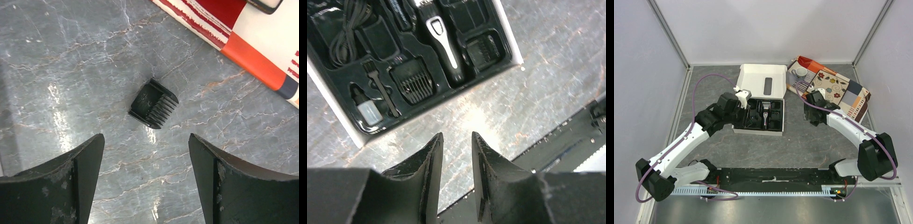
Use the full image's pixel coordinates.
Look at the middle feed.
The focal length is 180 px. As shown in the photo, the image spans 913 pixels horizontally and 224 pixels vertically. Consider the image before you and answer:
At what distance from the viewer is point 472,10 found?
27.1cm

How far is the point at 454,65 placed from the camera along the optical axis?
0.280 meters

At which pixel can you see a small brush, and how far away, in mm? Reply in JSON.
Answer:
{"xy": [382, 88], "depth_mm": 249}

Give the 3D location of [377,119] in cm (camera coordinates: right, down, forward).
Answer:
(-11.2, 1.0, 25.0)

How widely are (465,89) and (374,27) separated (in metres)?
0.157

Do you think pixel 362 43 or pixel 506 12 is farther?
pixel 506 12

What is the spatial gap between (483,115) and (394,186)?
0.311 m

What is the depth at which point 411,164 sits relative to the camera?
82 mm

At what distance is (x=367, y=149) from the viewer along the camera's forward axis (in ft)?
0.983

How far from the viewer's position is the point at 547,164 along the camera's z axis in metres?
0.398

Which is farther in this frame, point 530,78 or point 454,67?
point 530,78

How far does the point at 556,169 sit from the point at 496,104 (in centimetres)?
20.9

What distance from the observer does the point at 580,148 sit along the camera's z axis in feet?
1.366

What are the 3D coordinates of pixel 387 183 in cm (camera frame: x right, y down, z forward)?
(-1.6, 1.6, 4.0)

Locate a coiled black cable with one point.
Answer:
(344, 32)

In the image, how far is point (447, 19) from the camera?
0.269 metres

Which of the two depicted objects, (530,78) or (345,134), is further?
(530,78)

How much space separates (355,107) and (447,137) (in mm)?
159

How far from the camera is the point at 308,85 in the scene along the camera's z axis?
10.60 inches
